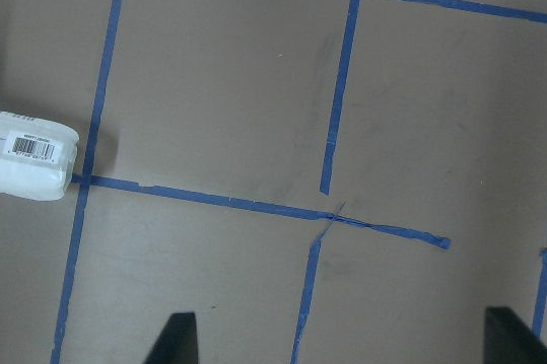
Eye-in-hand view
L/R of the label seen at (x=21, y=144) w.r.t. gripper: Left.
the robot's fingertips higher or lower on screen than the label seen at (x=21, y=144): Lower.
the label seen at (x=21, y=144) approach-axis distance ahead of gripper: 10.5 in.
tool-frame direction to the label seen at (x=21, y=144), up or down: Up.
